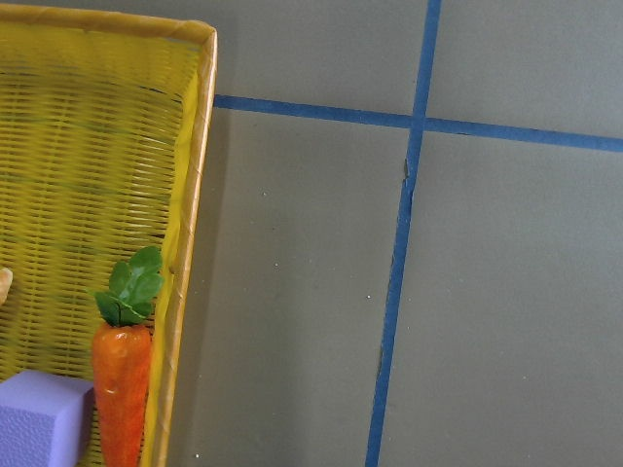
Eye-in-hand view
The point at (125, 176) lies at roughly 36cm from the camera.
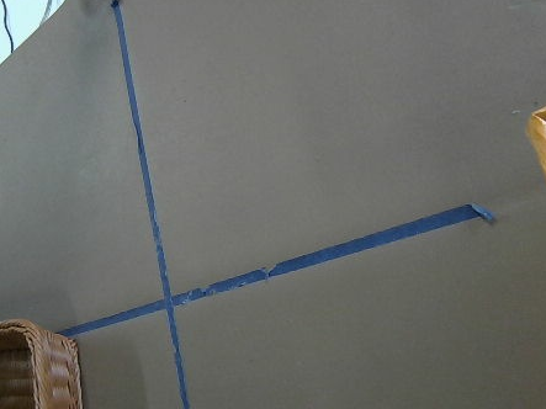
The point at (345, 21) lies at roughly 45cm from the camera.
